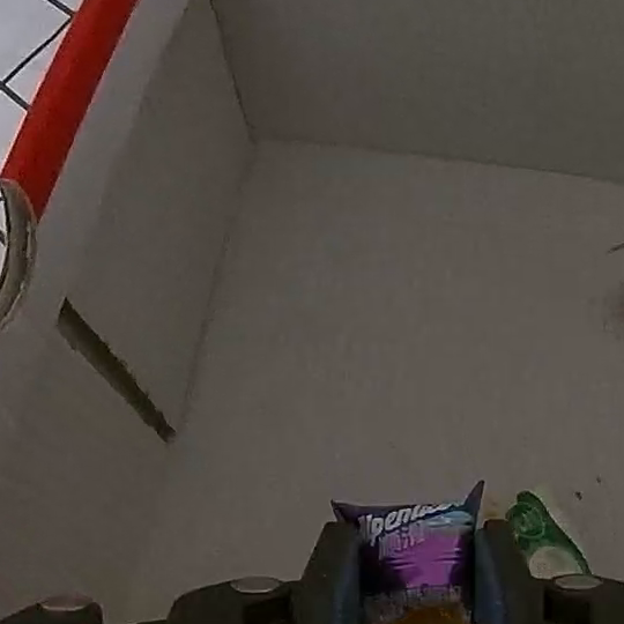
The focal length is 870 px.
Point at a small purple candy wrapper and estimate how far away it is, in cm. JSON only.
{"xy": [415, 549], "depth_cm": 14.0}
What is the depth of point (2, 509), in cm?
13.9
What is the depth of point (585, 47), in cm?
20.7
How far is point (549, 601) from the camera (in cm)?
10.4
